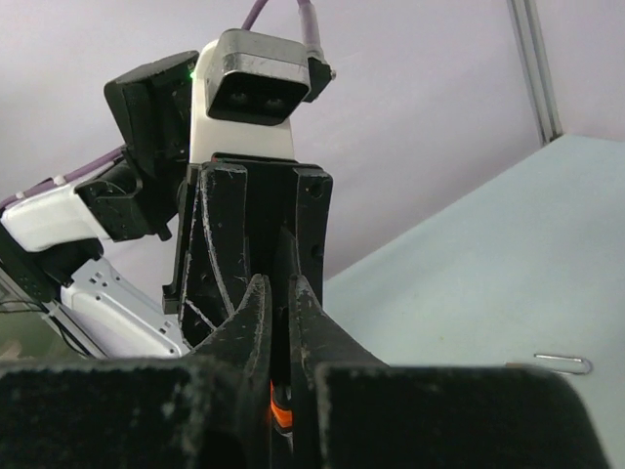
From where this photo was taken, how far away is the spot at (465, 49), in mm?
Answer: About 809 millimetres.
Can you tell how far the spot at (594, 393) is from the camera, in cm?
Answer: About 43.9 centimetres.
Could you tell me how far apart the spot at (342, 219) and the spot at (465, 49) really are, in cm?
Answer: About 39.4 centimetres.
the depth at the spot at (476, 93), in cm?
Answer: About 84.9 centimetres.
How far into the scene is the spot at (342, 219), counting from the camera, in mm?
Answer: About 857 millimetres.
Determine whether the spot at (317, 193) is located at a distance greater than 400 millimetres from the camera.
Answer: No.
